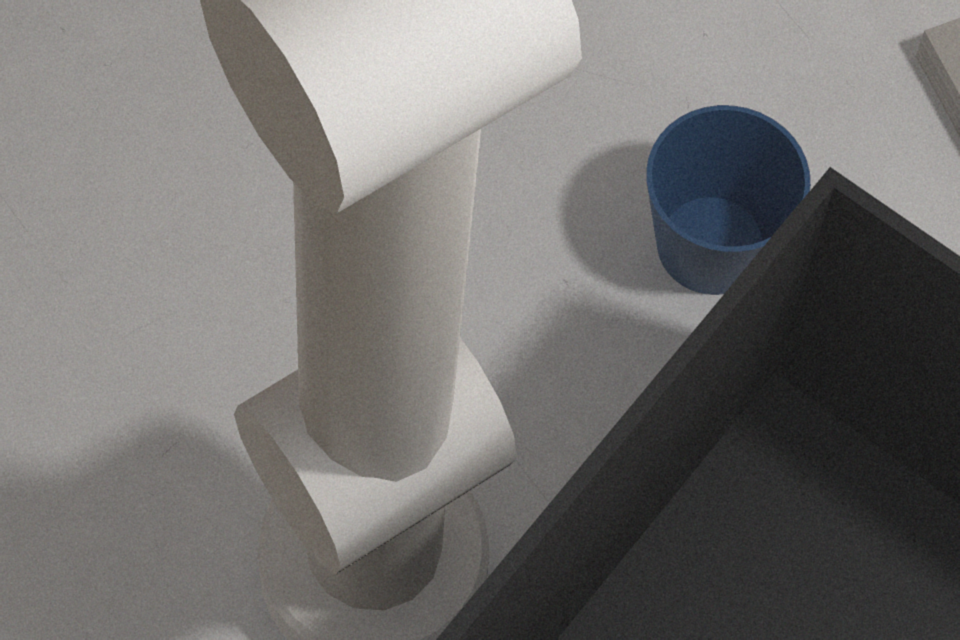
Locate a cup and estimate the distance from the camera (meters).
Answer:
[721, 192], 1.595 meters

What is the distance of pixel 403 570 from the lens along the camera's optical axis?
4.654 feet

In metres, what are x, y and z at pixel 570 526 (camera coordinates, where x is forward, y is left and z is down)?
(1.324, -0.041, 0.094)

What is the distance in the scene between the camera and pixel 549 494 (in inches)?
60.17

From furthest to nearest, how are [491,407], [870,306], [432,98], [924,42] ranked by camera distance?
[924,42]
[870,306]
[491,407]
[432,98]

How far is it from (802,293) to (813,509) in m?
0.13

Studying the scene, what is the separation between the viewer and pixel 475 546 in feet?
4.85

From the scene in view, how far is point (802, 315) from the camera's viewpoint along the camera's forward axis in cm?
148.4

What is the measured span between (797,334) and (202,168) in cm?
34.2

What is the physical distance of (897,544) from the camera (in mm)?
1521

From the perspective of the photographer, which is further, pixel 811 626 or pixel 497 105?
pixel 811 626

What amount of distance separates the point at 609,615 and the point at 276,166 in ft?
1.03

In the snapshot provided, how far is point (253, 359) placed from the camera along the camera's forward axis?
155.4 centimetres

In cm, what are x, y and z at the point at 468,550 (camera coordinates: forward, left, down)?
(147.6, 0.6, 11.7)

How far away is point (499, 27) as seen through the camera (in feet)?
3.16

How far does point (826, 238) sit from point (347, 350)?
32.5 cm

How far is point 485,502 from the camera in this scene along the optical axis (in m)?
1.52

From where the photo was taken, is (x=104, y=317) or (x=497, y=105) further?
(x=104, y=317)
